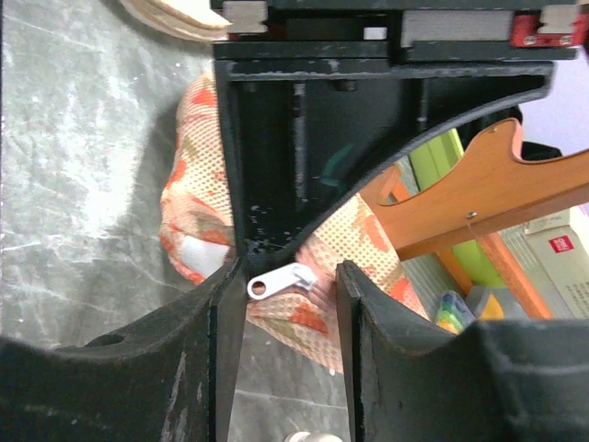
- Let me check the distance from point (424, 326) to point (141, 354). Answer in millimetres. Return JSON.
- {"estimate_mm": 54}
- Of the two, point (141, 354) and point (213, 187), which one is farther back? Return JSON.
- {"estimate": "point (213, 187)"}
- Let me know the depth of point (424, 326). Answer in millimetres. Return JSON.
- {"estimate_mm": 81}
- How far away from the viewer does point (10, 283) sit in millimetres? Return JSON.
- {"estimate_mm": 211}
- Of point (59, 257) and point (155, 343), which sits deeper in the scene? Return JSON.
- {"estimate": "point (59, 257)"}
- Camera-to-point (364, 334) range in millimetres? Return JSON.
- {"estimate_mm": 77}
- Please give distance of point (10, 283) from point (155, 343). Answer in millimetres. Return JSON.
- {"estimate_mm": 187}
